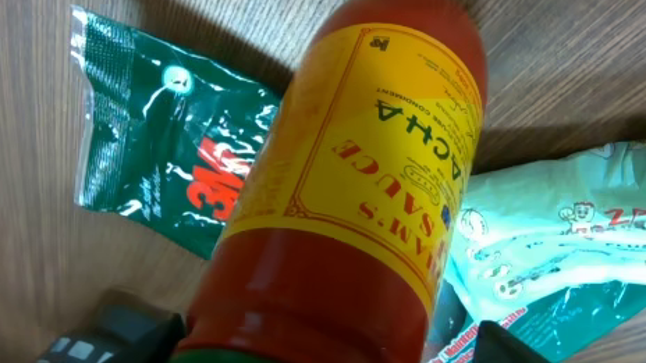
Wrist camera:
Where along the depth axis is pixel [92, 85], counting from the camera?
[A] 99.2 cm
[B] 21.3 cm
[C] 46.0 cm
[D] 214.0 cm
[B] 21.3 cm
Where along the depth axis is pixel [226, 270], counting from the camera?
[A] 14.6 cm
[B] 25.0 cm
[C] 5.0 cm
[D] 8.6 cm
[D] 8.6 cm
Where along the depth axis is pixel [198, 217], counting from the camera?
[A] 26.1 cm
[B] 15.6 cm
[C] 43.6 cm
[A] 26.1 cm
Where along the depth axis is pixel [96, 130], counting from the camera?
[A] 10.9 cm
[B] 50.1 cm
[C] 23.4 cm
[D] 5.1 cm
[C] 23.4 cm
